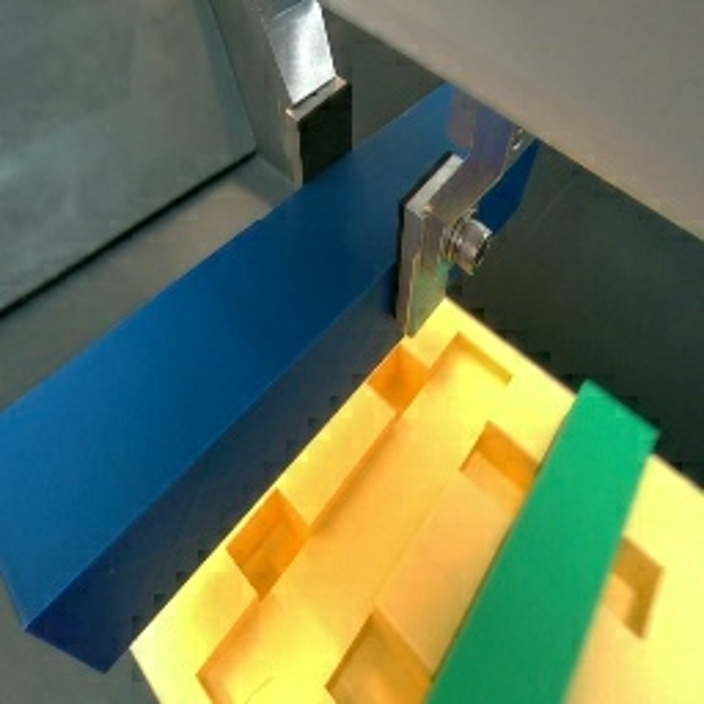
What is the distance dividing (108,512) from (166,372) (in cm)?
2.5

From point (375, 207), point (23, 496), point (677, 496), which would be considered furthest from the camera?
point (677, 496)

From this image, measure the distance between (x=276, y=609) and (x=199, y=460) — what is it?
13.0 centimetres

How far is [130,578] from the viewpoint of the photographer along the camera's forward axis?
0.09m

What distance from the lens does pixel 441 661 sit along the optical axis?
0.17m

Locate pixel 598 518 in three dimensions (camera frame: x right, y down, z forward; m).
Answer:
(0.110, 0.054, 0.184)

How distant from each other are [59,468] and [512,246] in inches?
12.20

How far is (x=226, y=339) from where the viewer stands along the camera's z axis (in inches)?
3.97

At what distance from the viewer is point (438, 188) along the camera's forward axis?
104 mm

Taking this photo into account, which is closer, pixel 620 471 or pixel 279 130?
pixel 620 471

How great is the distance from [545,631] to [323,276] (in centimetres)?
13.4

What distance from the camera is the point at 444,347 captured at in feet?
0.88

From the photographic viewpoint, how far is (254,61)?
0.43m

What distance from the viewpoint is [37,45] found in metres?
0.36

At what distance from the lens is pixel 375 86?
35.7 centimetres

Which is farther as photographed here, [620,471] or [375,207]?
[620,471]

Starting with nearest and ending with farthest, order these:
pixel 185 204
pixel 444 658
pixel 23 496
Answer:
pixel 23 496, pixel 444 658, pixel 185 204

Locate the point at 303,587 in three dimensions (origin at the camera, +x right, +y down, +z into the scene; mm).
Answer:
(-19, 83, 200)

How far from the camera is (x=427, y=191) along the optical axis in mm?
106

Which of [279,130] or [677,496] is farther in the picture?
[279,130]

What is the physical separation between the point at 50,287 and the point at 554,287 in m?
0.40

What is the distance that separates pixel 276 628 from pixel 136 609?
0.362 feet

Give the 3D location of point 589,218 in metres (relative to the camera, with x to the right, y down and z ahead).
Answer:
(0.162, -0.066, 0.280)
